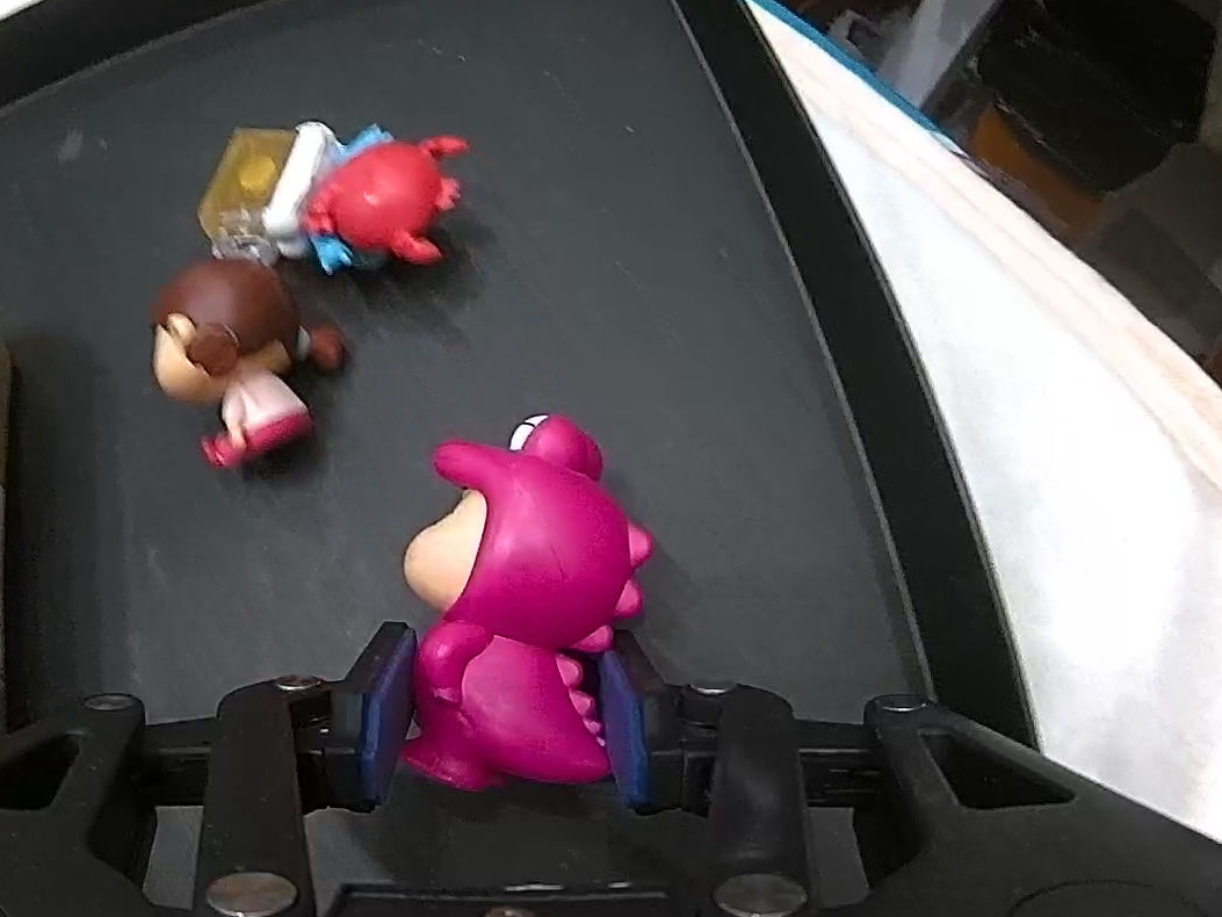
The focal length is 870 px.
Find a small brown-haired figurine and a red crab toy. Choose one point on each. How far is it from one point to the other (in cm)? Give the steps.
Small brown-haired figurine: at (229, 329), depth ~ 16.3 cm
Red crab toy: at (383, 197), depth ~ 17.7 cm
Offset in the image plane ~ 4.1 cm
Depth offset = 17.7 - 16.3 = 1.4 cm
Total distance = sqrt(offset in the image plane**2 + depth offset**2) = sqrt(4.1**2 + 1.4**2) = 4.3 cm
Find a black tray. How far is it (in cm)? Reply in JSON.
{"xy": [539, 4], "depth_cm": 22.3}
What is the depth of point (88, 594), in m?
0.181
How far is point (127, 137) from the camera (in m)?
0.226
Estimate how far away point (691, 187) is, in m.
0.197
